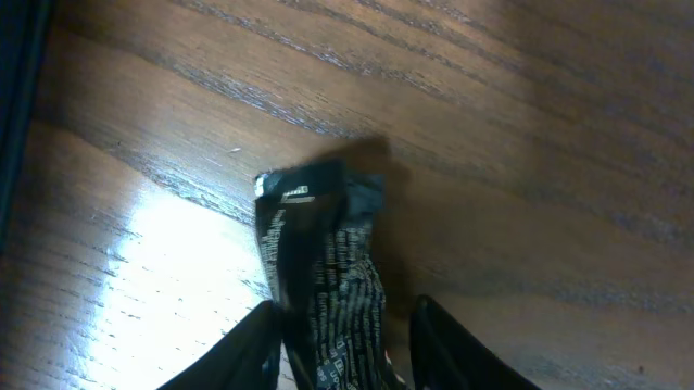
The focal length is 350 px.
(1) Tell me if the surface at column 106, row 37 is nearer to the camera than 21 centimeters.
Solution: Yes
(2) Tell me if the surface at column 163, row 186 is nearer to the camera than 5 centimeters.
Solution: No
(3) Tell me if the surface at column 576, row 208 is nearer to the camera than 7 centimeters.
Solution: No
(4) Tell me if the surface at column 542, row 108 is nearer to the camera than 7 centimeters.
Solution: No
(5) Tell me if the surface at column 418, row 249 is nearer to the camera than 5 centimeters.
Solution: No
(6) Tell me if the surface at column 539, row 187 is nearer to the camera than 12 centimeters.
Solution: Yes
